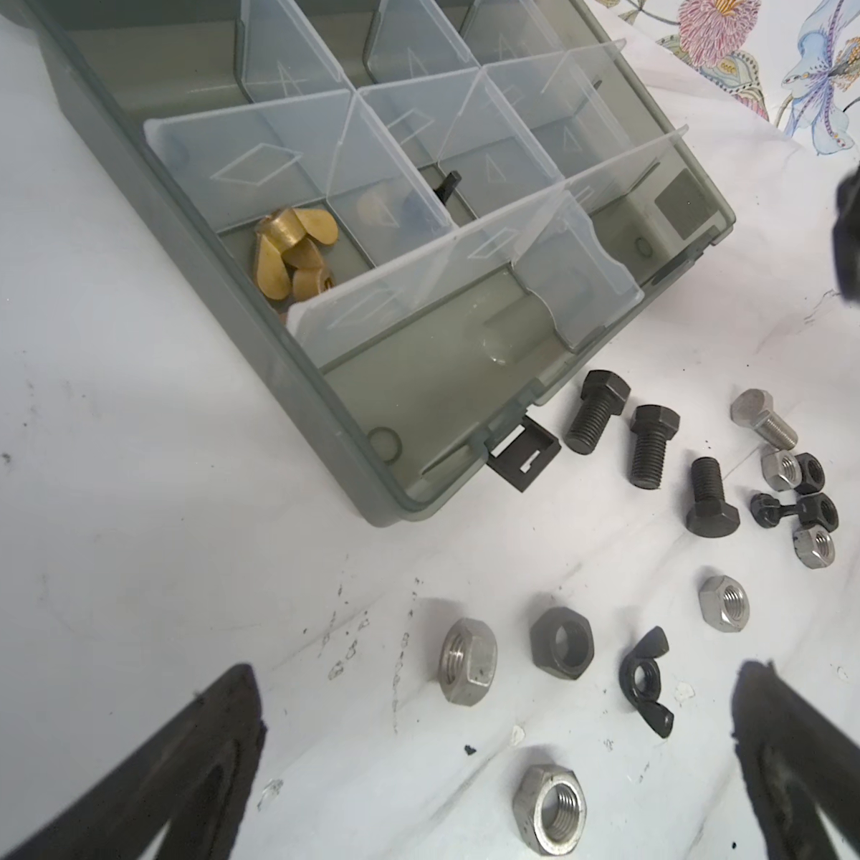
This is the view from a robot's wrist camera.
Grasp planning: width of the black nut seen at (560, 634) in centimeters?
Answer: 2.7 cm
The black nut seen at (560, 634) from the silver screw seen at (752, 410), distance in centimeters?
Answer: 20.5 cm
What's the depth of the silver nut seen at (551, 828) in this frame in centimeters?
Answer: 17.7 cm
